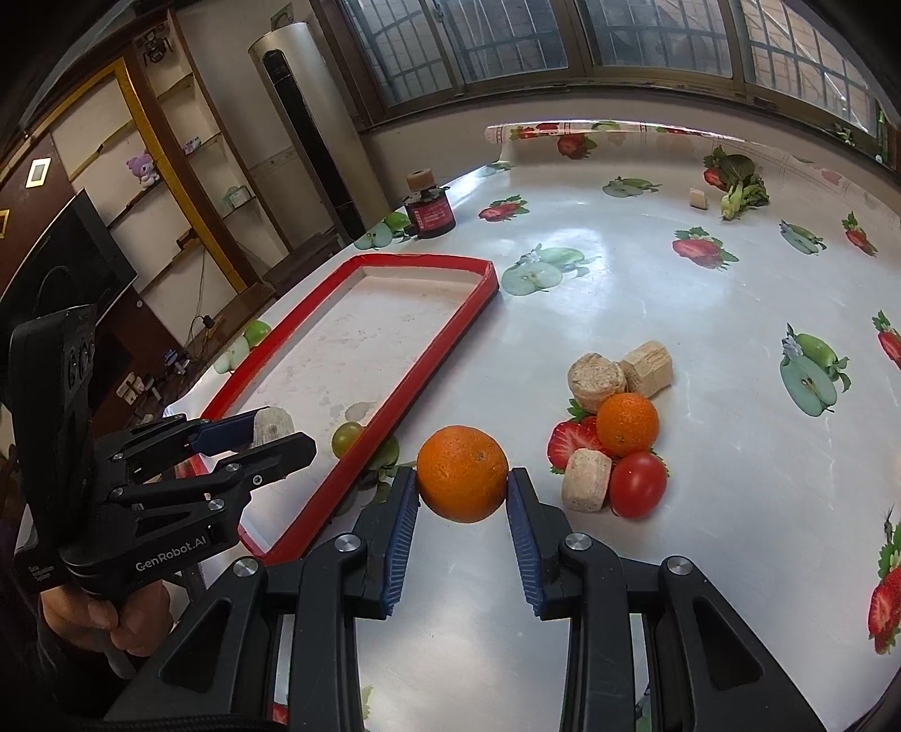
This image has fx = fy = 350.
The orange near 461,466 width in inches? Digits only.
1.2
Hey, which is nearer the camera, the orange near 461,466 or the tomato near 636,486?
orange
